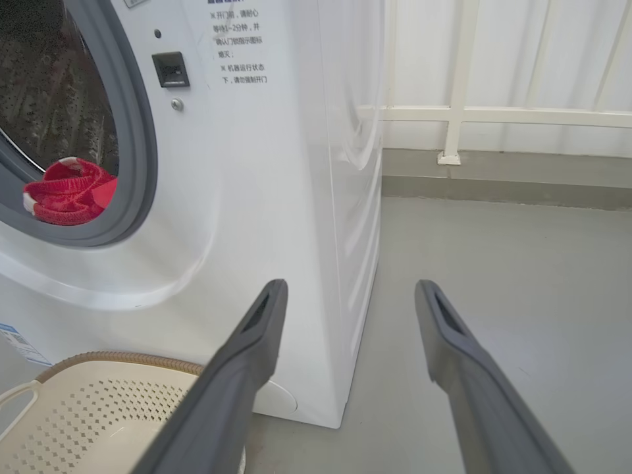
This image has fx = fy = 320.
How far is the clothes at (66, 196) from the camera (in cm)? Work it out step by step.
Actual size: about 8.8 cm
Endpoints: (38, 218), (102, 169)
Apparent size = sqrt((102 - 38)^2 + (218 - 169)^2) = 81 px
Distance from the camera = focal length * actual size / apparent size = 320 * 8.8 / 81 = 34.8 cm
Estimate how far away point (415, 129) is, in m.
1.156
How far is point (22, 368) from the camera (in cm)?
59.8
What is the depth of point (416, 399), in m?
0.508
